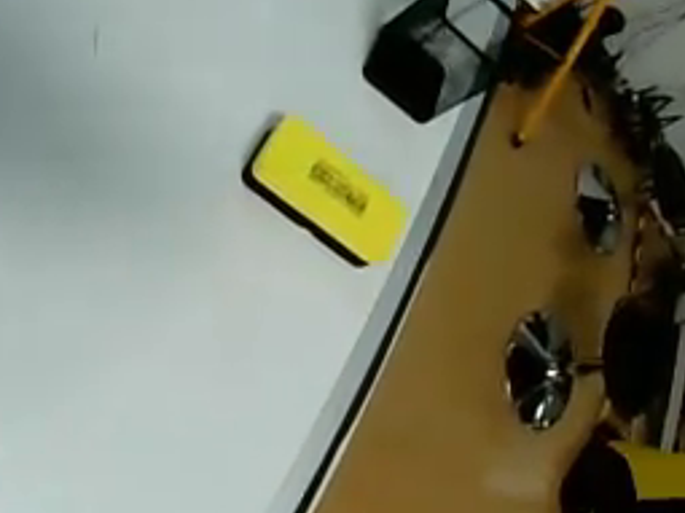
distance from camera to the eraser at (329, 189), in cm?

36.3 cm

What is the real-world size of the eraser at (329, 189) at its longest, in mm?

114 mm

